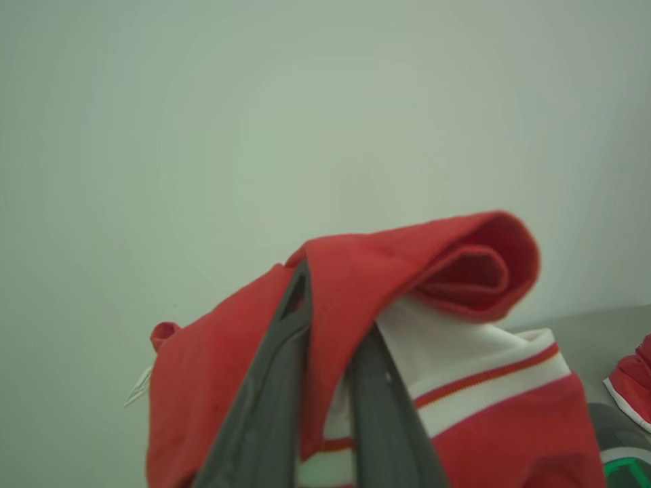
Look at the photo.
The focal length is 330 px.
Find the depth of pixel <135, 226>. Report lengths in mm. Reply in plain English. Close to 396 mm.
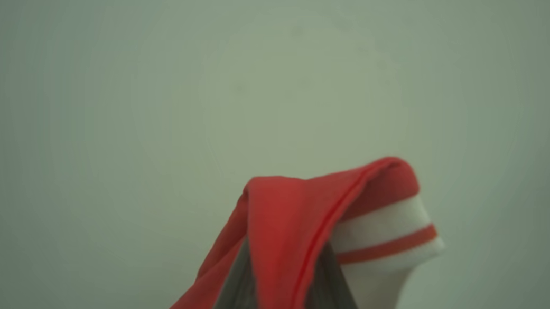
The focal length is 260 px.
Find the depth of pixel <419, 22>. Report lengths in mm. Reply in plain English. Close to 443 mm.
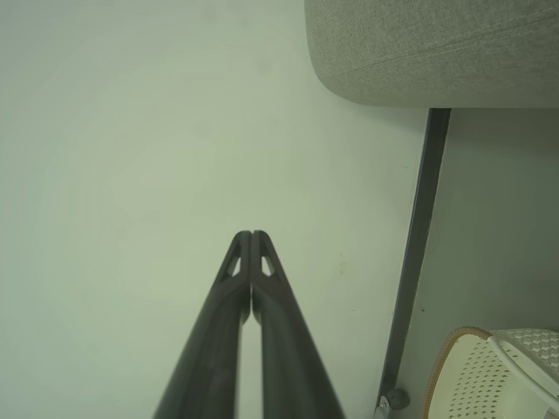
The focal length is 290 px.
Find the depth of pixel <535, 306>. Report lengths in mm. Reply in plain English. Close to 433 mm.
